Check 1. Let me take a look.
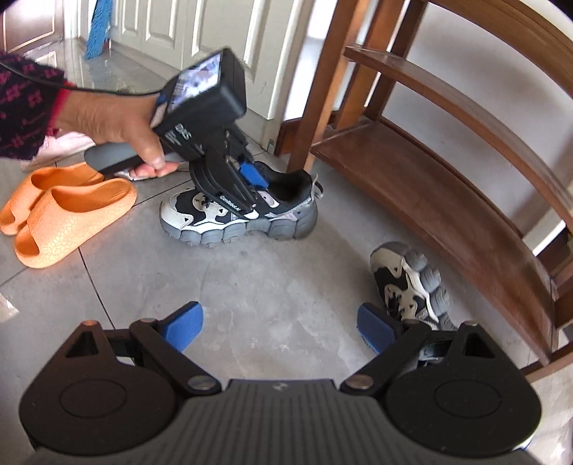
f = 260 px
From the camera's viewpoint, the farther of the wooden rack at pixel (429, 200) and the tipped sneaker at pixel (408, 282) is the wooden rack.
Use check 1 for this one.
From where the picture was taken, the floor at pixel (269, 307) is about 365 millimetres away.
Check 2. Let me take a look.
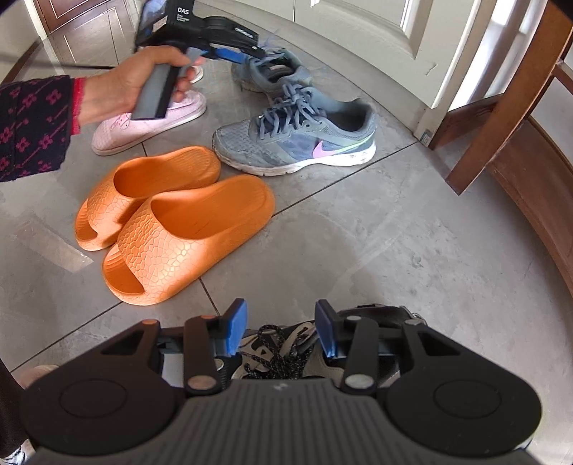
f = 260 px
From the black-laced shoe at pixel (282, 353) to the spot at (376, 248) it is 198 millimetres.
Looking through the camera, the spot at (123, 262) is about 308 millimetres away.
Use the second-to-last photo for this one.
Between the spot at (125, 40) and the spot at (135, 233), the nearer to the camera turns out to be the spot at (135, 233).
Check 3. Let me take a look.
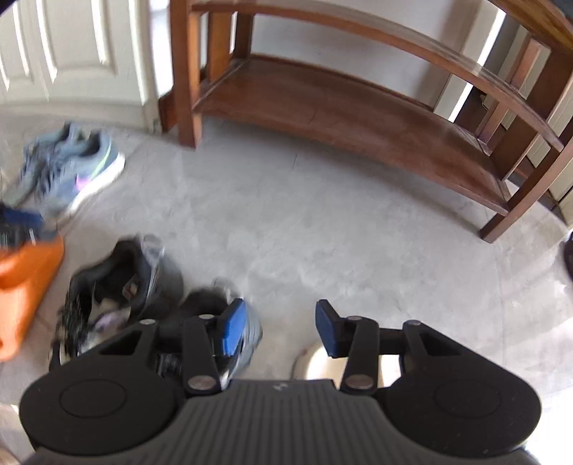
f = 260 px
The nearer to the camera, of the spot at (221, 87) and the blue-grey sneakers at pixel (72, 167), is the blue-grey sneakers at pixel (72, 167).
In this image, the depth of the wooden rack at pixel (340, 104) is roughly 471 millimetres.
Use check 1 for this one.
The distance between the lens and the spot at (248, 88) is 504 millimetres.
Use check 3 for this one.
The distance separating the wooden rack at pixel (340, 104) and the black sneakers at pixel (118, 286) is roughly 491 millimetres.
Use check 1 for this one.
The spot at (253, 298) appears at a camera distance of 369 millimetres.
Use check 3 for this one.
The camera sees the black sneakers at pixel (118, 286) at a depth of 277 millimetres.
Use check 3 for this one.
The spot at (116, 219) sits 384 millimetres from the camera.
